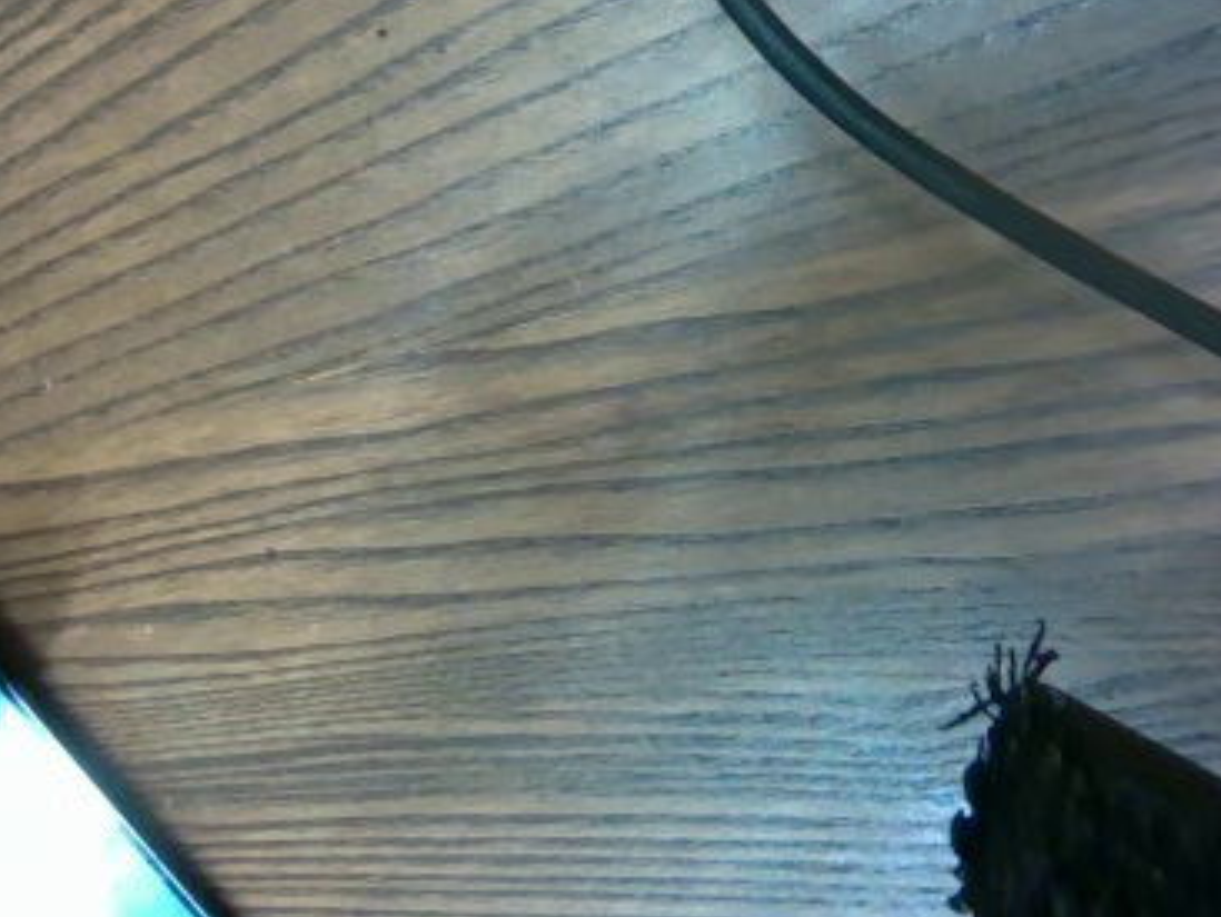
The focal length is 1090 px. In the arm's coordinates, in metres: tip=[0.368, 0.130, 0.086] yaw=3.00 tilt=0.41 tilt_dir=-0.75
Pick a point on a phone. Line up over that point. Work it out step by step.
Phone: pixel (48, 865)
Where the gripper would land: (657, 443)
Offset right in the image ≈ -0.132 m
Offset up in the image ≈ -0.112 m
Image right, in the arm's axes = (cos(yaw), sin(yaw)) = (cos(3.00), sin(3.00)) = (-0.990, 0.141)
Image up, in the arm's axes = (-sin(yaw), cos(yaw)) = (-0.141, -0.990)
Move = offset right * image right + offset up * image up = -0.132 * (-0.990, 0.141) + (-0.112) * (-0.141, -0.990) = (0.146, 0.092) m
New position = tip + move = (0.368, 0.130) + (0.146, 0.092) = (0.514, 0.222) m
Length of the move = sqrt(0.146^2 + 0.092^2) = 0.173 m
Already lined up (within 0.02 m)? 0.173 >= 0.02, so no
